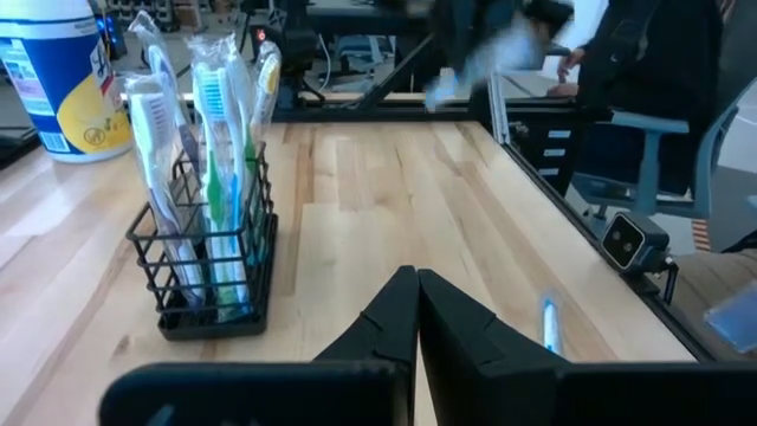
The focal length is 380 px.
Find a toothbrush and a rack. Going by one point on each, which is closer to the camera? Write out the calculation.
Toothbrush: pixel (150, 123), depth ≈ 19.8 cm
Rack: pixel (187, 323), depth ≈ 30.0 cm
Depths: 19.8 < 30.0
Closer: toothbrush
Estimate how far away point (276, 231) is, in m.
0.422
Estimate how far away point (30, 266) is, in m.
0.367
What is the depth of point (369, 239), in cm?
42.6
